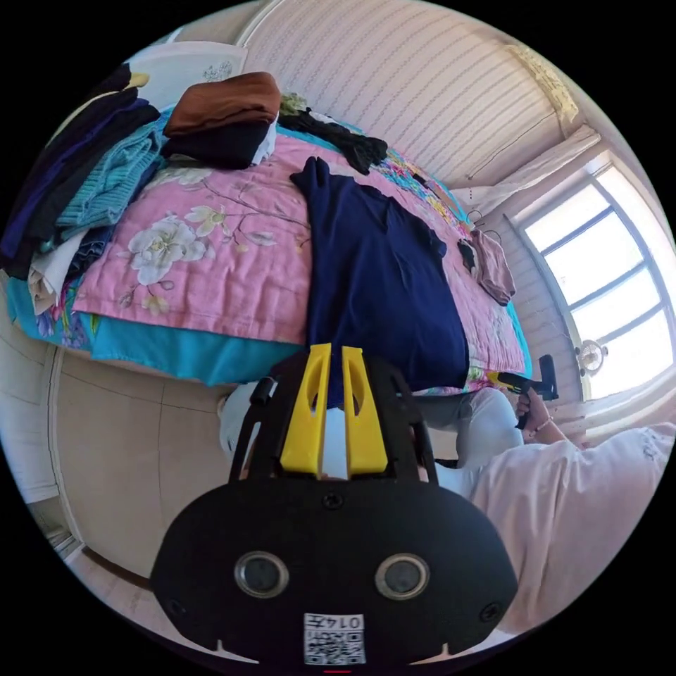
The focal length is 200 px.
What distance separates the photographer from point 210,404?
672mm

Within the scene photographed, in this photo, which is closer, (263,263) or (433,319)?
(263,263)

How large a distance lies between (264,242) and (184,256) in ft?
0.441

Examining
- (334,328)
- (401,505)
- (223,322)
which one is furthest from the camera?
(334,328)

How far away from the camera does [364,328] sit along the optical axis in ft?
1.154

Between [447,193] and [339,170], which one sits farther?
[447,193]

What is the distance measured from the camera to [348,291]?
346 mm

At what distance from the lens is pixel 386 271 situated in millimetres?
421

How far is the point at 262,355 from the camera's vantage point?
0.948 ft

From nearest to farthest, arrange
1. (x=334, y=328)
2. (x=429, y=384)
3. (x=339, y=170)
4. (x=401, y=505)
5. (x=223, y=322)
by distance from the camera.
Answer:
(x=401, y=505)
(x=223, y=322)
(x=334, y=328)
(x=429, y=384)
(x=339, y=170)

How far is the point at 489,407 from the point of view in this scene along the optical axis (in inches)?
20.73

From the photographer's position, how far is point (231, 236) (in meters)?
0.272

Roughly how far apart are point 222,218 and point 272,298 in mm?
183

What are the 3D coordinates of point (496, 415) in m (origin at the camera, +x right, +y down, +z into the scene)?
(0.487, 0.220, 0.481)

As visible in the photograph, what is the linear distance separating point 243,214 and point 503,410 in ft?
2.844

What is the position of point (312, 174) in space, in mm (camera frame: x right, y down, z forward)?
(-70, -432, 389)

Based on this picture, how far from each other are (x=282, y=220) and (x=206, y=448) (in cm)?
80.7

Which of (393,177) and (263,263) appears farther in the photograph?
(393,177)

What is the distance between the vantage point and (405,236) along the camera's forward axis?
55.2 centimetres

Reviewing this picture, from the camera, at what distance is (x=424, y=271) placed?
0.518 meters

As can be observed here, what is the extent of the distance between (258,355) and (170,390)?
0.659m

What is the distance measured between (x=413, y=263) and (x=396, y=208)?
28.9 cm

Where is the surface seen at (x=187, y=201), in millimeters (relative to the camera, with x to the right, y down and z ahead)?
(-277, -261, 237)
